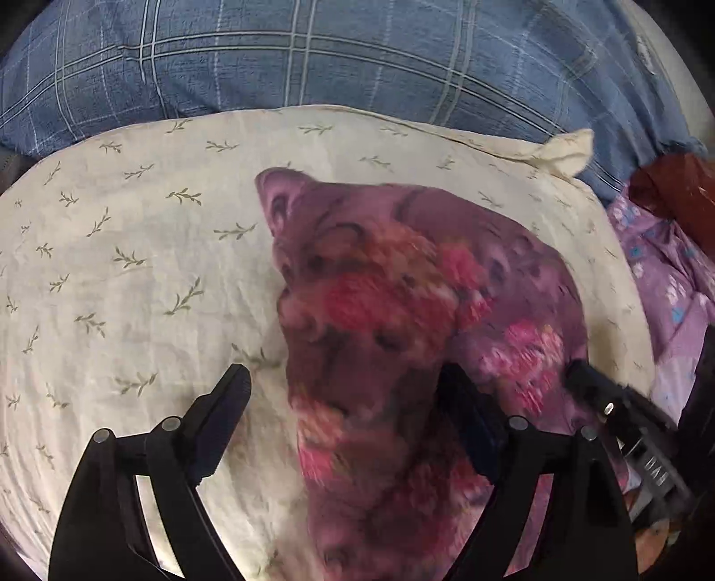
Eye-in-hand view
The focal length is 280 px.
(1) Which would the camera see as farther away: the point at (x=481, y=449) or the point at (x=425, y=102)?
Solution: The point at (x=425, y=102) is further.
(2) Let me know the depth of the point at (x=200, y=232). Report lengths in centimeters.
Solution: Depth: 14.5cm.
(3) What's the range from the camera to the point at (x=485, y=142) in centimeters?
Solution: I'd say 27.1cm.
